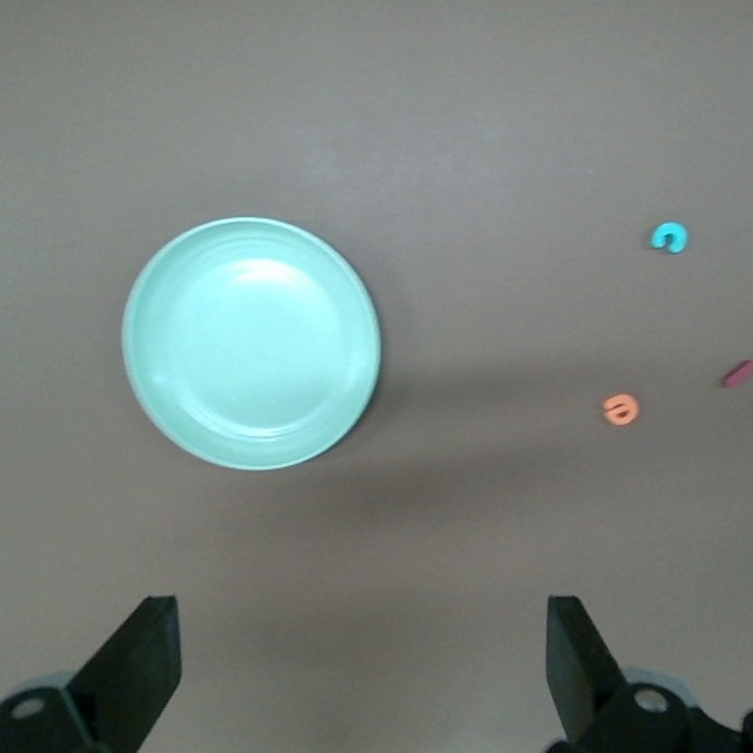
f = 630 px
The real-world width of the green plate is close to 7.8 in.
